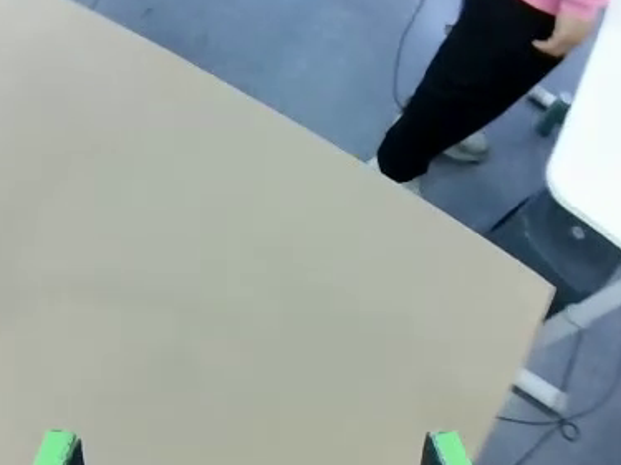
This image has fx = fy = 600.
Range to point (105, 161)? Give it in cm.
72.4 centimeters
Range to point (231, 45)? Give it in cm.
194.3 centimeters
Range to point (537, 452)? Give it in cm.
154.2 centimeters
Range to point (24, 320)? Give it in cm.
62.8 centimeters
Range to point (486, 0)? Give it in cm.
102.3 centimeters
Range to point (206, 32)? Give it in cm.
195.4 centimeters
